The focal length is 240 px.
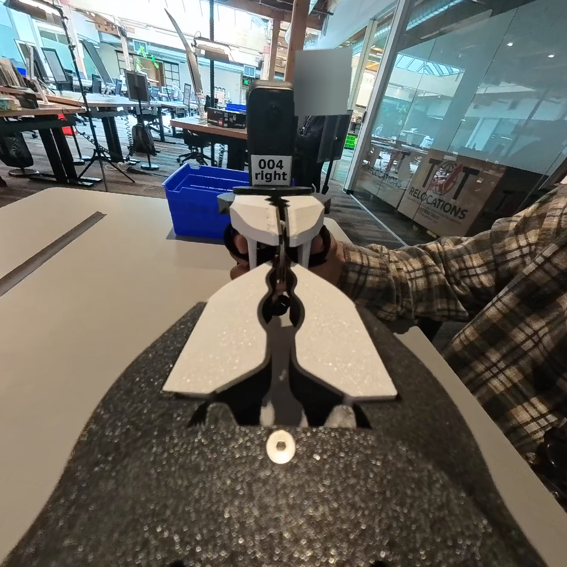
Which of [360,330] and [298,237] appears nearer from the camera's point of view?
[360,330]

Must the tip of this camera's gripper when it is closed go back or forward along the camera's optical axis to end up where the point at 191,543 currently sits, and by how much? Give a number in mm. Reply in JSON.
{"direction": "back", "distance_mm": 106}

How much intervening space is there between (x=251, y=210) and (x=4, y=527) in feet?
0.83

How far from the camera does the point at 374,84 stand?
3.46 meters

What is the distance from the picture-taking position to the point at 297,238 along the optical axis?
0.391 feet

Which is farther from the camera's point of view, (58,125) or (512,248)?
(58,125)

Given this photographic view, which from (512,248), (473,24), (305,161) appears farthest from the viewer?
(473,24)

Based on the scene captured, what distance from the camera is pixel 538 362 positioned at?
299 millimetres

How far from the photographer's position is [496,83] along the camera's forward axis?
6.755 feet

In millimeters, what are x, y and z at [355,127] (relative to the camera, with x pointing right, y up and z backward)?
(1348, 2908, -4441)

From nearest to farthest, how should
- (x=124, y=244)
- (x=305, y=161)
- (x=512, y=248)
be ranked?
(x=512, y=248)
(x=124, y=244)
(x=305, y=161)

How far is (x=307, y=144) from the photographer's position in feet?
5.93

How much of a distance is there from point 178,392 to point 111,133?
14.871 ft

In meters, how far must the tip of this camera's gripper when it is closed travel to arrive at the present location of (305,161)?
2.04

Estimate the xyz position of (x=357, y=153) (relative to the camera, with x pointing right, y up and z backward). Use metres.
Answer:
(1.209, 2.121, -3.888)

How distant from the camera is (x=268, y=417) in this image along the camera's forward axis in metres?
0.23

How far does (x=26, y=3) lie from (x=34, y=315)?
123.13 inches

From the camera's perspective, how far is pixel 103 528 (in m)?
0.04

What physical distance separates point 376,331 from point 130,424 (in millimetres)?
76

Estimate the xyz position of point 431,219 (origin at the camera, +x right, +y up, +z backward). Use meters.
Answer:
(1.669, 0.723, -2.676)

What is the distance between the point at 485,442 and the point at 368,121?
440.4 centimetres

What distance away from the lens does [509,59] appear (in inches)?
77.57

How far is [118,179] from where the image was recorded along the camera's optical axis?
9.655ft

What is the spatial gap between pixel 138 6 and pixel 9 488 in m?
7.53

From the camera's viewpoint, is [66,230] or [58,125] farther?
[58,125]

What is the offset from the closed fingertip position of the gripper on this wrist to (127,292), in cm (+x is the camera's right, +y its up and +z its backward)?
(-22.2, -2.3, -19.6)

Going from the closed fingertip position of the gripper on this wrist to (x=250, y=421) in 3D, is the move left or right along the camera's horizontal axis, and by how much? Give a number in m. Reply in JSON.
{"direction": "left", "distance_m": 0.030}
